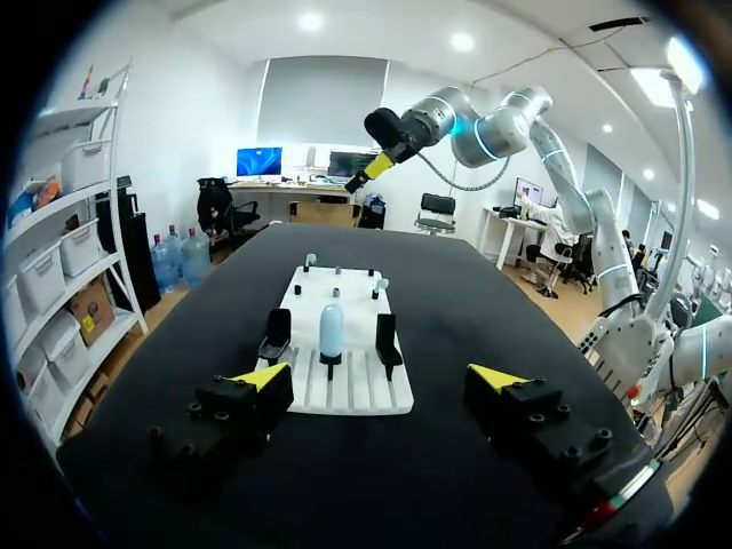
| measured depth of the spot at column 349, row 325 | 1.0 ft |
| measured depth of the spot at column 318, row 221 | 5.0 ft |
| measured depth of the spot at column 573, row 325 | 5.7 ft |
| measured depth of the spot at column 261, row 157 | 7.8 ft |
